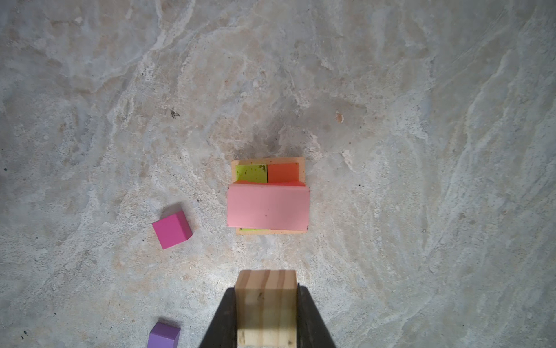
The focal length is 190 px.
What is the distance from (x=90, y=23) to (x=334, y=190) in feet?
0.996

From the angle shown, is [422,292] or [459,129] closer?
[459,129]

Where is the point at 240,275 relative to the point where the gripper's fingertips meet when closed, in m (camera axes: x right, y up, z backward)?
(-0.013, 0.009, -0.005)

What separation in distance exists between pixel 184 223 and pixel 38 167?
0.179 metres

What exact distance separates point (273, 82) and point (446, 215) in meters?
0.230

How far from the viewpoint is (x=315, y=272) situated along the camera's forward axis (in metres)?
0.225

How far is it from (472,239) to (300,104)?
233mm

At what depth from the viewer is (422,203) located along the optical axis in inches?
8.32

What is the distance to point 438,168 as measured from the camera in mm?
207

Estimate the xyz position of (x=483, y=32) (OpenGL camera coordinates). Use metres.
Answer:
(0.209, 0.141, -0.191)

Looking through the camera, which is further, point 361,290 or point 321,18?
point 361,290

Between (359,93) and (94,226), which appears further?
(94,226)

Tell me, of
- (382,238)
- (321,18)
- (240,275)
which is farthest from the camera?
(382,238)

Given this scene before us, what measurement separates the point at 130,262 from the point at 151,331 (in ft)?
0.258

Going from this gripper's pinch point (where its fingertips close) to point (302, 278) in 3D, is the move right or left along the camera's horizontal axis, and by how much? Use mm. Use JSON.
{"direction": "right", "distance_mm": 41}

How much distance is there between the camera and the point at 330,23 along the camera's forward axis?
0.195 metres

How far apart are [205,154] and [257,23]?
5.35 inches

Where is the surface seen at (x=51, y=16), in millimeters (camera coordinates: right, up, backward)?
(-224, 167, -203)

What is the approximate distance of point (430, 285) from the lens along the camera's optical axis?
222 mm

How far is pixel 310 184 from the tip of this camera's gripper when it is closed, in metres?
0.138

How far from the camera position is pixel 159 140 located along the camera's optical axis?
214mm

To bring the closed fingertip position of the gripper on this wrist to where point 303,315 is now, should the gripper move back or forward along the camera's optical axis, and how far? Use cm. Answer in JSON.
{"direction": "back", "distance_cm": 2.1}

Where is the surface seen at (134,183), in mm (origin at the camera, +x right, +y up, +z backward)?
(-151, 4, -221)

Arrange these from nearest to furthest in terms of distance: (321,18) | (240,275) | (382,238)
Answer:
(240,275) < (321,18) < (382,238)

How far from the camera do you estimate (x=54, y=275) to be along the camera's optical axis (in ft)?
0.777

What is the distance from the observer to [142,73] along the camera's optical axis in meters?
0.207

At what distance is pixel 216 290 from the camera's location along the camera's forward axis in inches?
9.13
